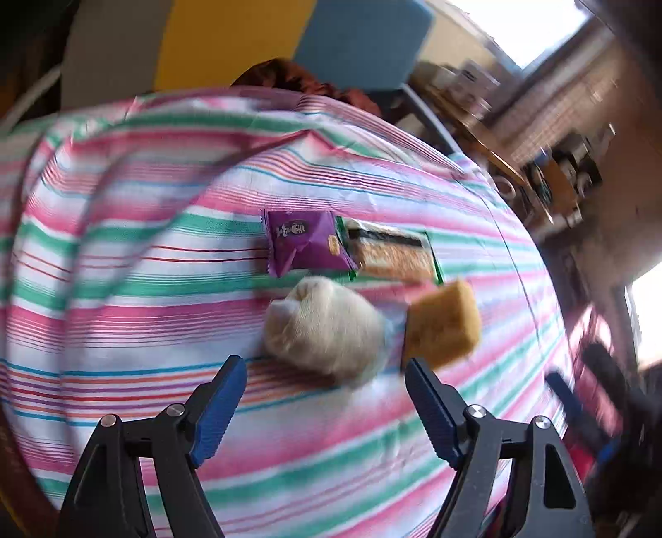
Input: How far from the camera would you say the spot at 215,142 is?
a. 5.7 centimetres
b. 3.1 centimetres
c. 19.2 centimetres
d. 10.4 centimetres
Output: c.
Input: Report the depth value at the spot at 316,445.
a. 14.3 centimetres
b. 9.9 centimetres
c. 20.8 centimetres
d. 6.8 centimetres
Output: a.
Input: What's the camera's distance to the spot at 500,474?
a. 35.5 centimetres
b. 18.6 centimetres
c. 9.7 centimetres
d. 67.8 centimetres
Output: b.
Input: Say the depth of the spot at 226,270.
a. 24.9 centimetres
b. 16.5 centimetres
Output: b.
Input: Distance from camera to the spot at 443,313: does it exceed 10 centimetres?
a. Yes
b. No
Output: a.
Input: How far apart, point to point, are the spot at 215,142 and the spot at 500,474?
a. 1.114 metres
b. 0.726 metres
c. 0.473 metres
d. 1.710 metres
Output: c.
